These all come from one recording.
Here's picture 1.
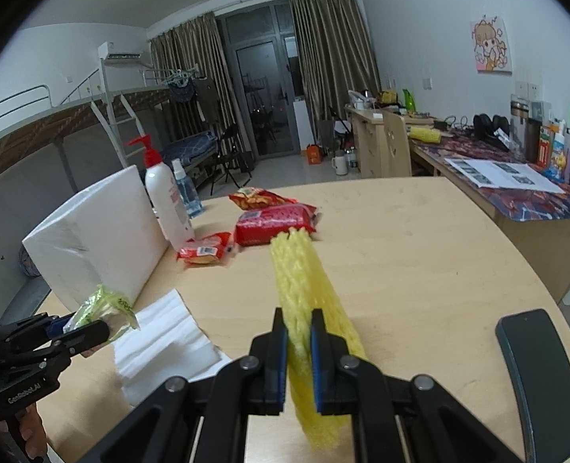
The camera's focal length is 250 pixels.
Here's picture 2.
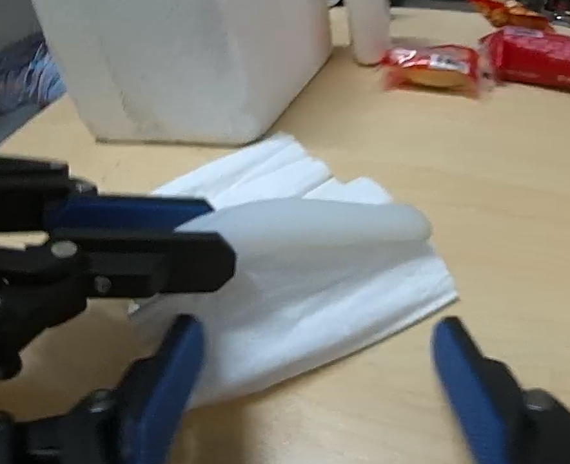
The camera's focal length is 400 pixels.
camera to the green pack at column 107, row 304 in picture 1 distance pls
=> 14.1 centimetres
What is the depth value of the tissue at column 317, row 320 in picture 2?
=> 13.2 centimetres
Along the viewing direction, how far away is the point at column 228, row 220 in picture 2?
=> 11.8 centimetres
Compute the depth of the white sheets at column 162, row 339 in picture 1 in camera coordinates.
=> 22.0 centimetres
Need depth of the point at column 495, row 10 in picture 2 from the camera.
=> 26.7 centimetres
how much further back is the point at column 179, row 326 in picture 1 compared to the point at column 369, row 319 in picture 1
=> 3.1 centimetres
